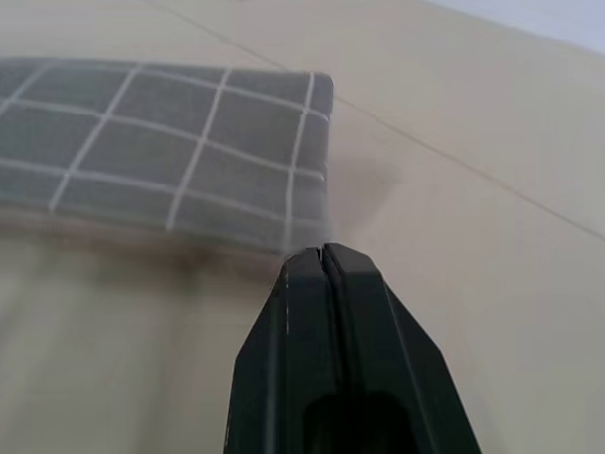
Q: Find the depth of pixel (88, 252).
A: 0.143m
Q: Pixel (70, 276) or pixel (386, 167): which one is nearer the camera?
A: pixel (70, 276)
Q: Out of pixel (180, 313) and pixel (376, 196), which is closer in?
A: pixel (180, 313)
